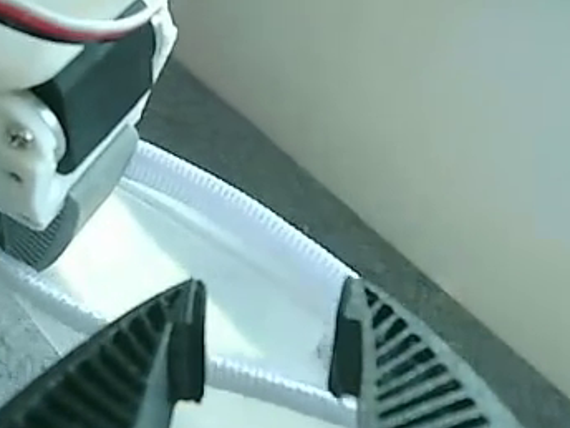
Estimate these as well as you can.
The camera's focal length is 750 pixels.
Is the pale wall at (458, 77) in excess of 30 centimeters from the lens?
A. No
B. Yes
B.
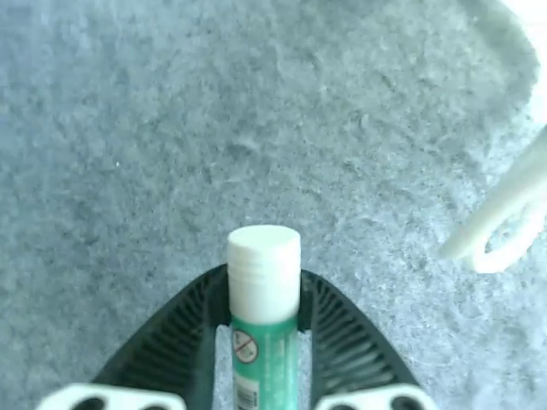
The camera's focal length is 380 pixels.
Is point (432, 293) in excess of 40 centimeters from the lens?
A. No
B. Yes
A.
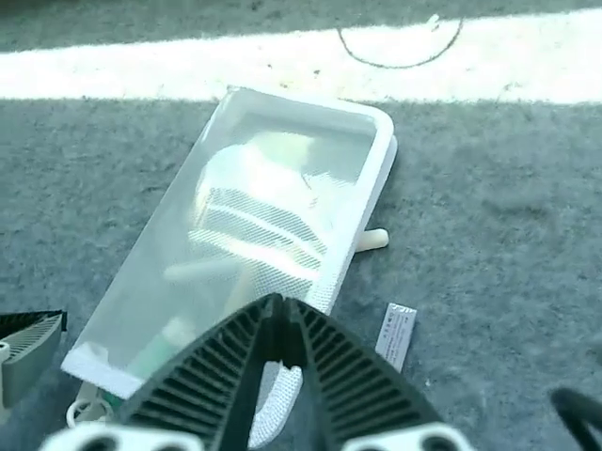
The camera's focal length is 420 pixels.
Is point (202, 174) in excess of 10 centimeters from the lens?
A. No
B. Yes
B.
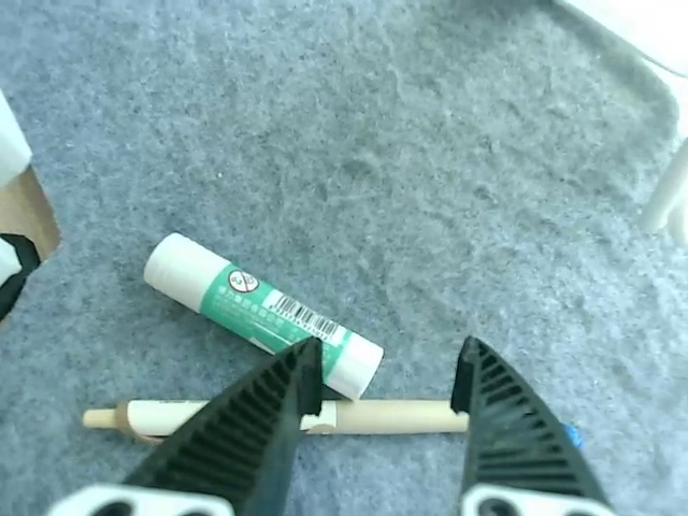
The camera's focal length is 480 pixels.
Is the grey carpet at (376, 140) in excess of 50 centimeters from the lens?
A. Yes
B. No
B.
